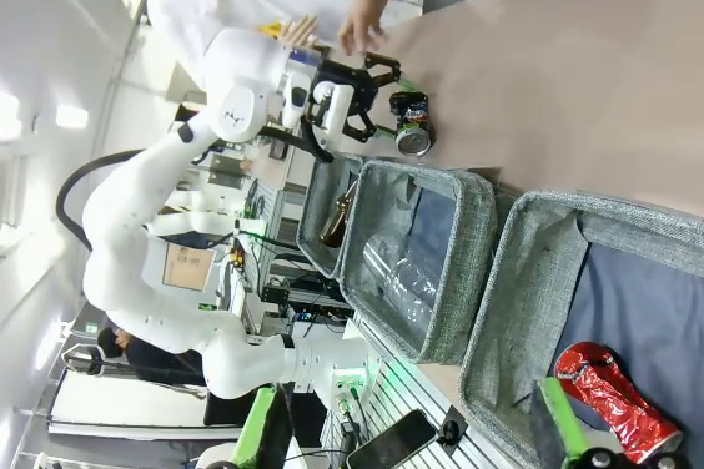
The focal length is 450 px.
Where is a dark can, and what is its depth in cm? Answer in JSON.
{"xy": [415, 140], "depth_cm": 71.6}
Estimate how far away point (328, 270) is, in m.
0.85
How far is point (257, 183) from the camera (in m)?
2.76
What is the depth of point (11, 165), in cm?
245.0
